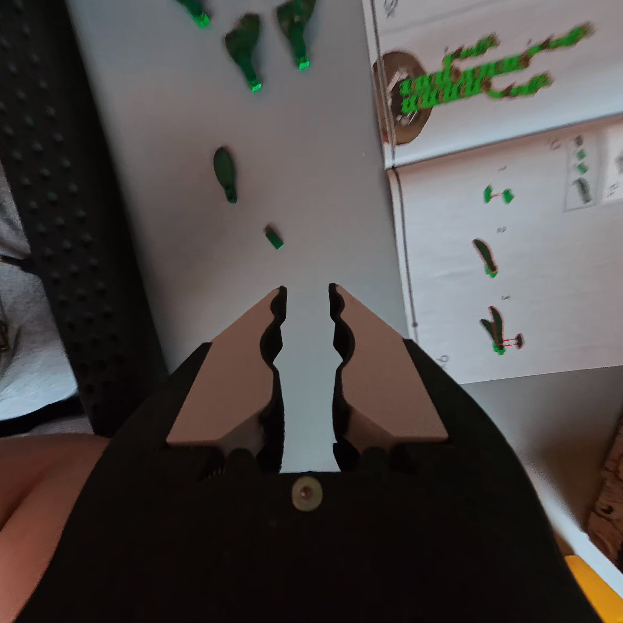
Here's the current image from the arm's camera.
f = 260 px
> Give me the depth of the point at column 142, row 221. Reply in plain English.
Looks like 24.7 cm.
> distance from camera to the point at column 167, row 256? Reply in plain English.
That's 24.8 cm.
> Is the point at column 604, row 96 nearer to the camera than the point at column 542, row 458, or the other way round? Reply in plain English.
The point at column 604, row 96, by the look of it.
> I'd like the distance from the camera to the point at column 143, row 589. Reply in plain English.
4.0 cm from the camera.
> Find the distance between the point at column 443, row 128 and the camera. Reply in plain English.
Roughly 20.3 cm from the viewpoint.
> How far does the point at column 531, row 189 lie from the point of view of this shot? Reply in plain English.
Roughly 20.3 cm.
